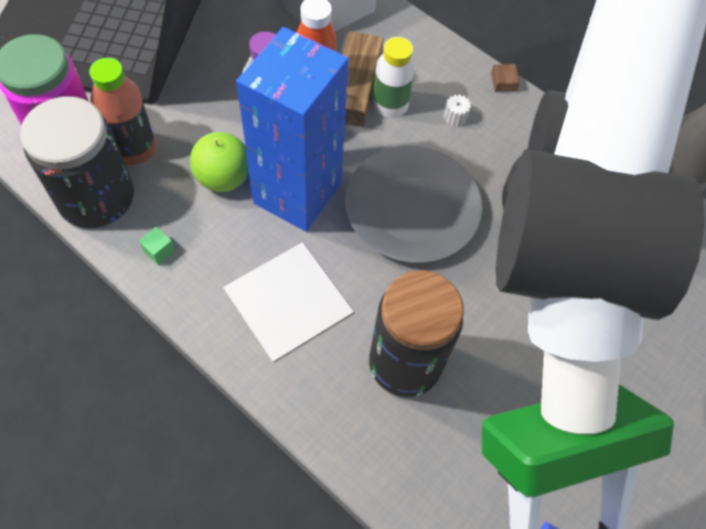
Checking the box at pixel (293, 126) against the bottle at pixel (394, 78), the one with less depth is the box.
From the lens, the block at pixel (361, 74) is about 0.843 meters away.
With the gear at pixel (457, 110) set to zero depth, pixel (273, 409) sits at -0.141 meters.
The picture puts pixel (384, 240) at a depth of 0.765 meters.
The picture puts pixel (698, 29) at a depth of 0.469 meters.
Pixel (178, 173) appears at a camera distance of 0.805 meters.
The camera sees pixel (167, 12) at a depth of 0.706 meters.
